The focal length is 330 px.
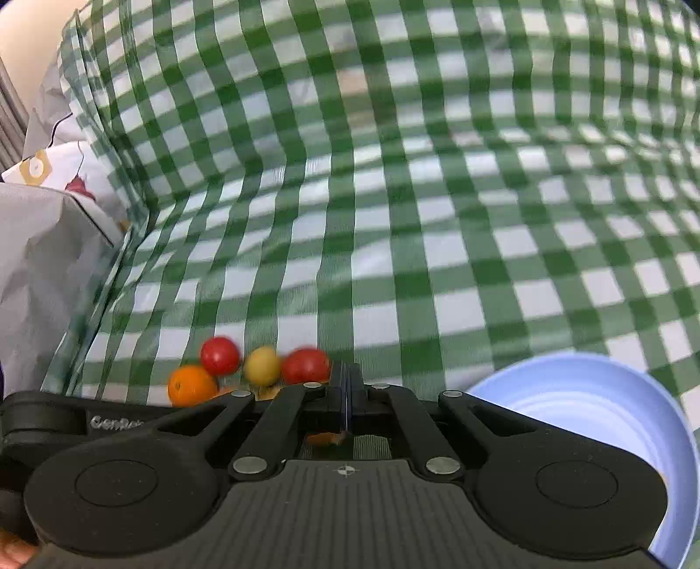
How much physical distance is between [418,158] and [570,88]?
9.95 inches

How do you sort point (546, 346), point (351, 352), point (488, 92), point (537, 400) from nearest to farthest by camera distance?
point (537, 400) < point (546, 346) < point (351, 352) < point (488, 92)

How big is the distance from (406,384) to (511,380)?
6.9 centimetres

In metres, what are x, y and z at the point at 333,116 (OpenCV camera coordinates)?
(-0.017, -0.219, 0.364)

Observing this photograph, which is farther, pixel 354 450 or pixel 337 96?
pixel 337 96

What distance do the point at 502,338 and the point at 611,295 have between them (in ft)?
0.344

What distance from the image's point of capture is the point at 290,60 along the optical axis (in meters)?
0.313

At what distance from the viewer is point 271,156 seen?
0.398m

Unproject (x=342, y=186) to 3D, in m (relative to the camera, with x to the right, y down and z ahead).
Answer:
(-0.005, -0.116, 0.342)

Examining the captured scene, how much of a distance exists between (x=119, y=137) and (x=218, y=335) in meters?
0.366

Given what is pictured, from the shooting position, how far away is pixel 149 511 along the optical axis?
0.038 m

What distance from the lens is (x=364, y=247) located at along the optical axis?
28.0 cm

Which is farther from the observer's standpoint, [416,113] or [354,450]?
[416,113]

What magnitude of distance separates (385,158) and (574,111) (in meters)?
0.285

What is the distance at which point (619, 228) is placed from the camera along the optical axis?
0.221m

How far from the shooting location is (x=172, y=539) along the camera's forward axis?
0.110ft

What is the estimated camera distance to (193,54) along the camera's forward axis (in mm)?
295

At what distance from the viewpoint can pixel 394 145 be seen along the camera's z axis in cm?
36.3

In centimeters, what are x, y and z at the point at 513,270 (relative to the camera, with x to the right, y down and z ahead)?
(12.9, -1.8, 23.0)

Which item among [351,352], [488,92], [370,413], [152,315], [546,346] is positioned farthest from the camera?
[488,92]

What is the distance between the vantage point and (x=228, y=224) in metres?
0.358

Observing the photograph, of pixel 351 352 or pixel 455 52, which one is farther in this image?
pixel 455 52

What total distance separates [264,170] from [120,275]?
0.793 feet
